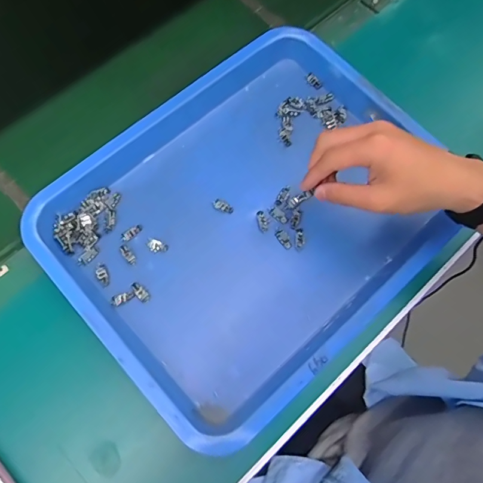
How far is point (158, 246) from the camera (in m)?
0.49
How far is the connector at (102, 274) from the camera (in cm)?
47.8
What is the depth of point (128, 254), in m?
0.48
